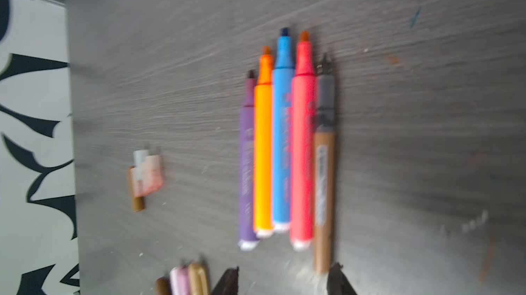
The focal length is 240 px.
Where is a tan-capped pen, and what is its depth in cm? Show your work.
Pixel: (323, 137)
Opposite edges: (323, 273), (324, 54)
Size in the image = √((324 - 323)² + (273 - 54)²) = 219 px
Real size ≈ 12.3 cm
Distance from the camera = focal length · real size / size in the image = 240 · 12.3 / 219 = 13.5 cm
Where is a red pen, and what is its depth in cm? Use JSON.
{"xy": [304, 77], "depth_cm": 13.9}
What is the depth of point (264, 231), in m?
0.163
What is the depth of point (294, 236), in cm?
14.6
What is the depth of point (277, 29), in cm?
16.8
